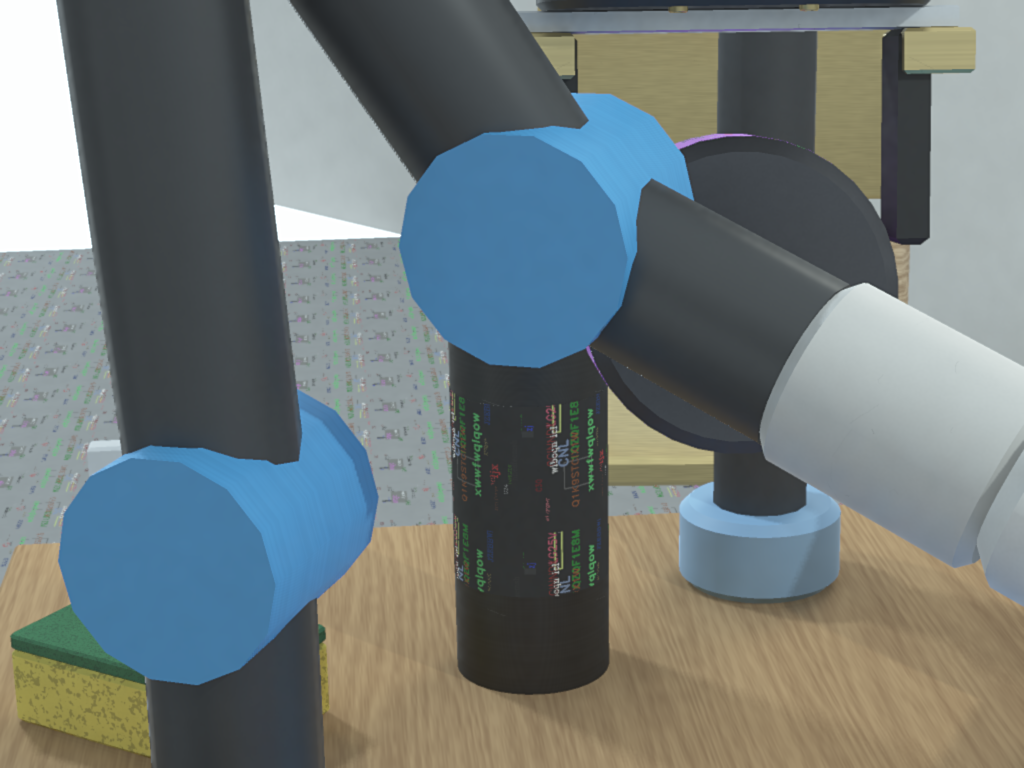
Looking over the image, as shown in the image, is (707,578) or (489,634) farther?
(707,578)

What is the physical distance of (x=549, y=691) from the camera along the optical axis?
2.666ft

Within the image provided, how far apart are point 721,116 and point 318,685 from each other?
421 mm

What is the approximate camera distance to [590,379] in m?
0.787

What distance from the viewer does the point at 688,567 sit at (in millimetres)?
906

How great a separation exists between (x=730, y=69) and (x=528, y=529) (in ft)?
0.685

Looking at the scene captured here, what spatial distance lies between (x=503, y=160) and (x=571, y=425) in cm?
32.3

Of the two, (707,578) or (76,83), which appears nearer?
(76,83)

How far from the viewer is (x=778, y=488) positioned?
890 mm

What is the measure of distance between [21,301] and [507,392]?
12.796 feet

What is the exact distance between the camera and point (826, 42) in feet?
7.640

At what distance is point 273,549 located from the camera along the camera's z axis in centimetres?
46.5

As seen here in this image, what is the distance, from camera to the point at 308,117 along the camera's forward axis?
524.2cm

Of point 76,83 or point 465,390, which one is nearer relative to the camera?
point 76,83

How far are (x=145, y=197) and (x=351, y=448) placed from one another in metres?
0.086

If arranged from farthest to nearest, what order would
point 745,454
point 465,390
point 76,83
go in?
point 745,454, point 465,390, point 76,83

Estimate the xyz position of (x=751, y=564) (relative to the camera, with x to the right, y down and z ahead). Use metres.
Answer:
(0.099, 0.075, 0.884)

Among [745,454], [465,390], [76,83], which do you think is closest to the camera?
[76,83]

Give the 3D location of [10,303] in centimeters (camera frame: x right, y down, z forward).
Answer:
(-106.3, -17.1, 451.8)

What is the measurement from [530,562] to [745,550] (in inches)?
4.92

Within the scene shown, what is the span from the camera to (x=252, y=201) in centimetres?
46.8

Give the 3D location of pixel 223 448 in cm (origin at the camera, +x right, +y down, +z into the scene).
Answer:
(-6.4, 1.4, 47.3)

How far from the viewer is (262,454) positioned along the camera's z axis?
1.569 ft
